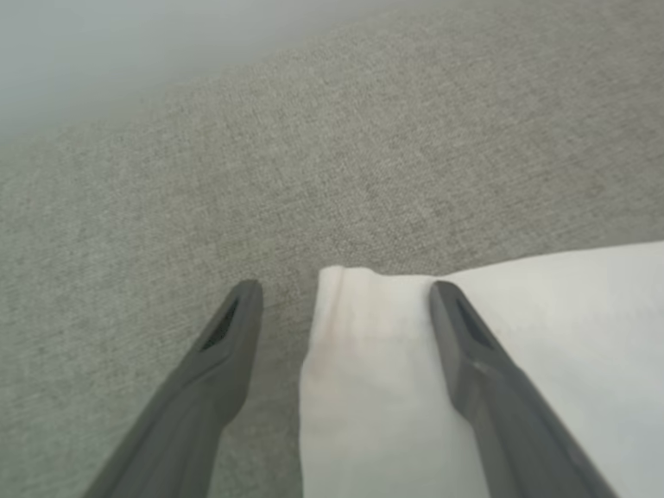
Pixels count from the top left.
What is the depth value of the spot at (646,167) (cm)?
12.3 centimetres
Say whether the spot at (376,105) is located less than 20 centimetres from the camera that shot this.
yes
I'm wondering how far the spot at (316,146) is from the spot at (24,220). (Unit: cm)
9.4 centimetres
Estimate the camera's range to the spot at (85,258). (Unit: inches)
4.7 inches
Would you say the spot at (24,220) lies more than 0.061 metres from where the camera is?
yes
